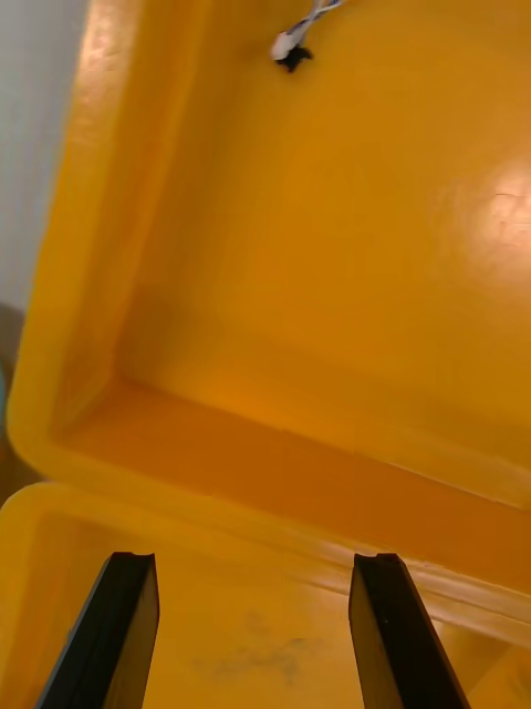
From the camera's viewpoint, the farther of the surface at [230, 0] and the surface at [160, 55] is the surface at [230, 0].
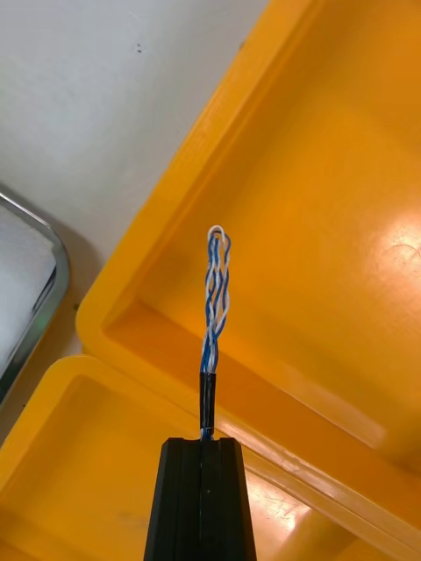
From the camera's viewpoint, the farther of the surface at [197, 236] and the surface at [215, 151] is the surface at [197, 236].
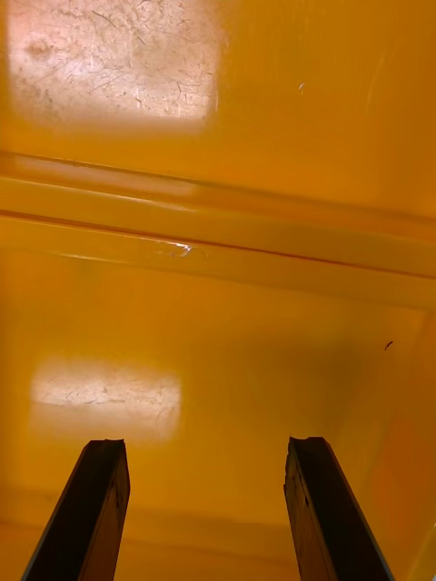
From the camera's viewpoint, the farther of the surface at [74, 436] and the surface at [403, 557] is the surface at [74, 436].
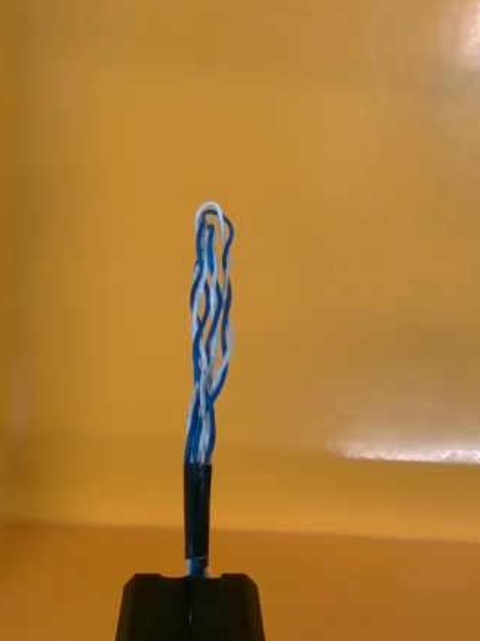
From the camera's viewpoint, the farther of the surface at [436, 327] and the surface at [388, 147] is the surface at [436, 327].
